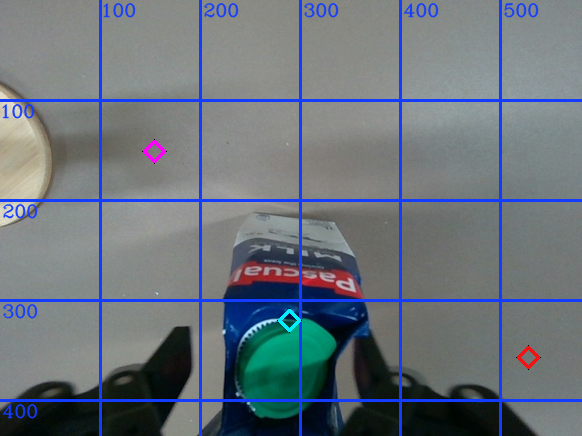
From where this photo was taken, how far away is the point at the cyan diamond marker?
About 123 millimetres from the camera.
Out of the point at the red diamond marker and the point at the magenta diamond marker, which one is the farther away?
The farther one is the point at the red diamond marker.
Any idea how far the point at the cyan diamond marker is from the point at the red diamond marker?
Straight line: 333 millimetres.
